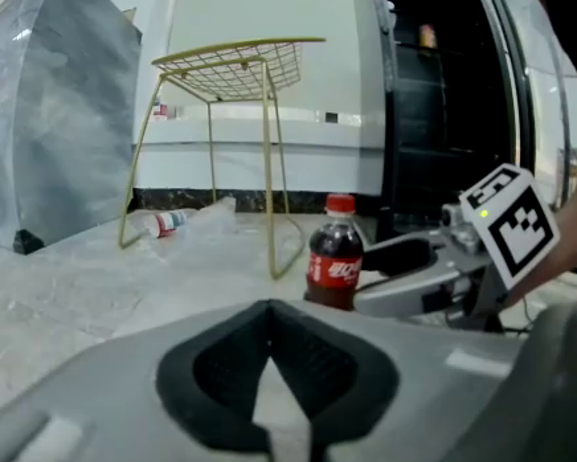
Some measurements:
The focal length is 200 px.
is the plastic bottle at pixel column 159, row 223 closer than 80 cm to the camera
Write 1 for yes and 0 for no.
1
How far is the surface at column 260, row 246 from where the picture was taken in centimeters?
47.2
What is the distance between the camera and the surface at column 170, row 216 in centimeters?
47.2
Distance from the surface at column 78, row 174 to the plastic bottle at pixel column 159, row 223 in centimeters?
30.1
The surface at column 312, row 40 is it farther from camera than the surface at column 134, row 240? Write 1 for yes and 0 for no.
0
